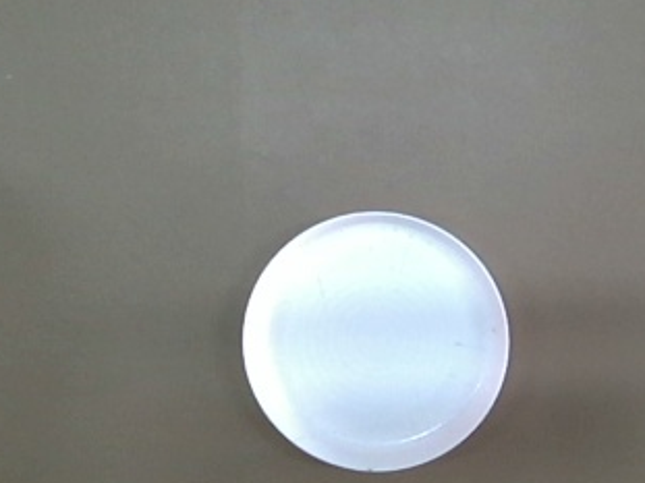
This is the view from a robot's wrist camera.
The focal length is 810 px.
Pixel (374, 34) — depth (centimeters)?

55.7 cm

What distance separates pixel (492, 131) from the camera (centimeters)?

55.3 cm

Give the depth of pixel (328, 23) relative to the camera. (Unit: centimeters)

56.0 cm

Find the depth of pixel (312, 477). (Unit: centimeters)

59.1 cm

